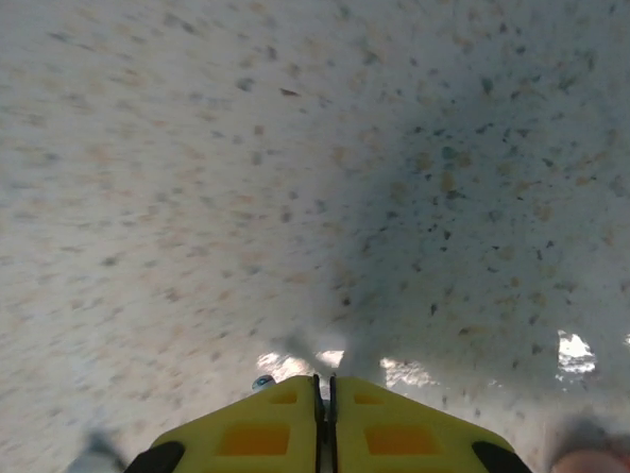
**Work out how far point 114,63 is from the camera's viewpoint. Answer in millimetres. Roughly is fine. Tell me briefly.**
116 millimetres from the camera.

**Distance of point 302,91 from the lens in millimetres? Roughly is fine. Tell me briefly.**
101 millimetres, roughly.

**What's the distance from my viewpoint to point 516,127 in millimetres? Roughly is fine. Answer in a sentence.**
Point 516,127 sits about 88 millimetres away.

**camera to point 442,163 distance pls
Answer in millimetres. Roughly is fine. Tell me briefly.**
94 millimetres, roughly.

**Find the distance between point 109,67 and the camera. Answer in millimetres. Roughly is fine. Tell me briefly.**
116 millimetres, roughly.

